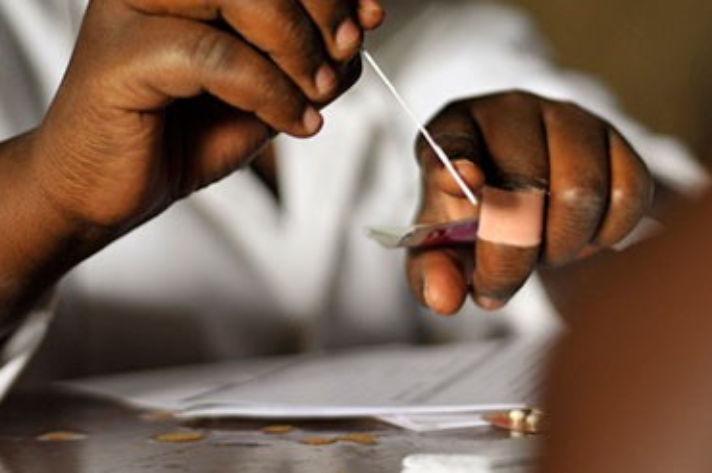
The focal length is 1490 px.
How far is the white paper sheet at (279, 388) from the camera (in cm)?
78.7
